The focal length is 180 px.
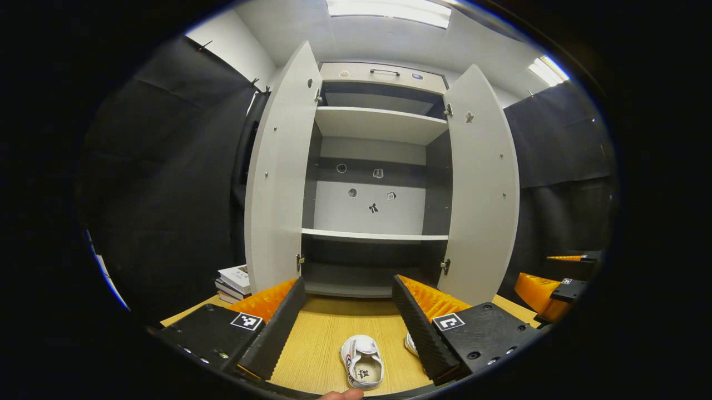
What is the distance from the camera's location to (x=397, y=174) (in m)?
0.698

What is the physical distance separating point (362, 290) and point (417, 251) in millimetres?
322

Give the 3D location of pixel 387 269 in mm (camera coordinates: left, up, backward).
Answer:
(-122, -273, -600)

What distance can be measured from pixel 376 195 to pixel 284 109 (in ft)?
1.652

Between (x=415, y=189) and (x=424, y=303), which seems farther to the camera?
(x=415, y=189)

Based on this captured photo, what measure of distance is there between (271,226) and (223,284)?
366 millimetres

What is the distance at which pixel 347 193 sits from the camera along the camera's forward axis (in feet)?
2.267

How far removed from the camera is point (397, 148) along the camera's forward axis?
0.701 metres

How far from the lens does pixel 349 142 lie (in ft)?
2.281

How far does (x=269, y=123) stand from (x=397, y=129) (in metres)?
0.473

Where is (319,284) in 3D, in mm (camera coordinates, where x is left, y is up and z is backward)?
(101, -262, -452)

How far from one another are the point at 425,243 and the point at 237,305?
0.634 metres

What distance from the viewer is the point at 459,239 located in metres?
0.387

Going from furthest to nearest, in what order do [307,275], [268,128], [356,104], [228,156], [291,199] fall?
[228,156]
[356,104]
[307,275]
[291,199]
[268,128]

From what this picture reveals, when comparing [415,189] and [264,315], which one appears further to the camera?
[415,189]

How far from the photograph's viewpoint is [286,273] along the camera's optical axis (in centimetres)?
34.2

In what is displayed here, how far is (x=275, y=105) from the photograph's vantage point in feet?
0.765

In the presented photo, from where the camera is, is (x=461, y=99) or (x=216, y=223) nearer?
(x=461, y=99)

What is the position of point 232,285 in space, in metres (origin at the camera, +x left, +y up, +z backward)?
(0.369, -0.282, -0.388)

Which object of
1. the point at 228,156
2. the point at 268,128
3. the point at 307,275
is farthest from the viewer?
the point at 228,156

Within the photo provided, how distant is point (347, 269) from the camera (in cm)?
58.6

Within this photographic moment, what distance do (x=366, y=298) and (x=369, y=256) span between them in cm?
18.6

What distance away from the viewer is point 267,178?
25.7cm
